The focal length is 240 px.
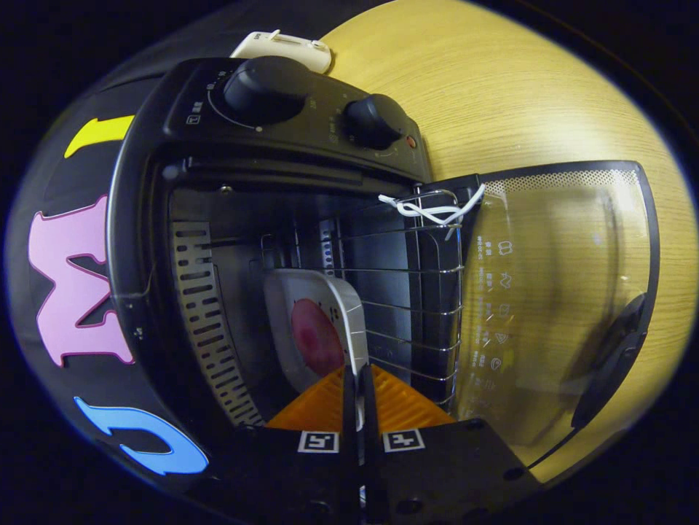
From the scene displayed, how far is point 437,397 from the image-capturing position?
14.6 cm

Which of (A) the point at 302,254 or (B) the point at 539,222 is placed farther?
(A) the point at 302,254

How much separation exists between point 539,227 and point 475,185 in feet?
0.18

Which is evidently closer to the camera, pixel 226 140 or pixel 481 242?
pixel 226 140

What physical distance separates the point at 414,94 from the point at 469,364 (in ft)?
0.89

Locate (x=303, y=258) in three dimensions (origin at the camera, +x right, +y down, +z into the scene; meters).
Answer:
(-0.048, -0.005, 0.239)

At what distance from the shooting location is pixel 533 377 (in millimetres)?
107

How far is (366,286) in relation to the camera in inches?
7.52

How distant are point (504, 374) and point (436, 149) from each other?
0.660 feet

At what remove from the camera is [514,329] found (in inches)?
4.81

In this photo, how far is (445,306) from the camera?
14.3 centimetres

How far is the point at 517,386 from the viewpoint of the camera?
0.374 ft

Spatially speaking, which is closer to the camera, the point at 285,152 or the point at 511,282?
the point at 285,152

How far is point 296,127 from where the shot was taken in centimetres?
8.5

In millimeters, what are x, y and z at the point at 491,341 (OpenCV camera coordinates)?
(98, 63, 132)

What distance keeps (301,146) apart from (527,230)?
0.465 ft

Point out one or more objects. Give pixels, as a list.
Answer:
- oven [177,219]
- wooden table [505,87]
- white tray [352,321]
- wire rack [410,292]
- glass door [555,292]
- white tie [432,211]

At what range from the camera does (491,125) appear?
122mm
